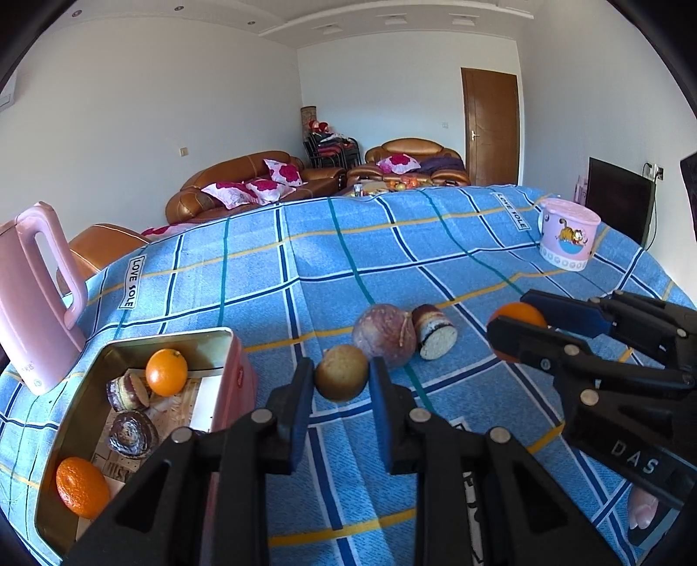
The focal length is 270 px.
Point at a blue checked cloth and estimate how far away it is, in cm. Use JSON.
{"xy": [392, 244], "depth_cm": 33.7}
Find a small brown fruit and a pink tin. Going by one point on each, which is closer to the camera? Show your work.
Small brown fruit: at (342, 378), depth ≈ 11.0 cm
Pink tin: at (235, 383), depth ≈ 14.6 cm
Comparison: 11.0 < 14.6
Closer: small brown fruit
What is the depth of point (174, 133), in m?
1.833
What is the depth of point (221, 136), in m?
2.389
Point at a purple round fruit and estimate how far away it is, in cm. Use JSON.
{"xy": [384, 335], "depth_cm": 16.6}
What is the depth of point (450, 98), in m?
2.869
